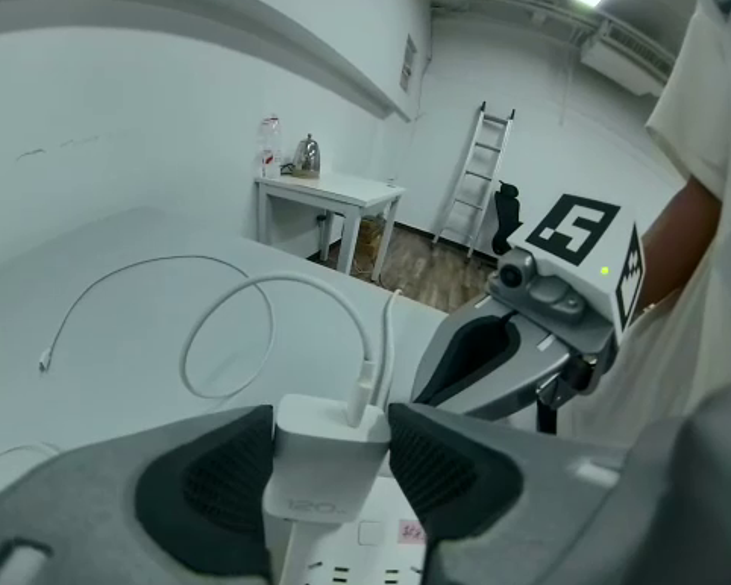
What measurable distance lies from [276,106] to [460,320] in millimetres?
1289

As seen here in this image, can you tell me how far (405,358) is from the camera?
0.261 meters

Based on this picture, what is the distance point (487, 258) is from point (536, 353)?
337.9 centimetres

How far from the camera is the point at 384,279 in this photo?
1962 mm

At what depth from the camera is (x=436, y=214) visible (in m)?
3.091

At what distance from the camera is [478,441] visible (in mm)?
54

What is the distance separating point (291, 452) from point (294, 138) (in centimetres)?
145.8

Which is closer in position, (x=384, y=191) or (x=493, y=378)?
(x=493, y=378)

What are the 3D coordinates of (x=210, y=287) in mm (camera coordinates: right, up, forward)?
(-220, 8, 280)

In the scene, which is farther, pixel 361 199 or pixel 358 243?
pixel 358 243

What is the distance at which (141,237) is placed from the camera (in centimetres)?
34.3

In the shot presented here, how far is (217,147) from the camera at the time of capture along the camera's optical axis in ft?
2.376

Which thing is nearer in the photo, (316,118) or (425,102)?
(316,118)

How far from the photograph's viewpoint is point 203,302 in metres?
0.255

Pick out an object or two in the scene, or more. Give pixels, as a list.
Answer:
- white power strip (349,582)

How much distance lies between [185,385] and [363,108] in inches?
89.56

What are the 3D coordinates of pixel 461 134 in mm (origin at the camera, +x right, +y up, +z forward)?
(1261, 1990, 2503)

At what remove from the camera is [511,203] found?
8.201ft
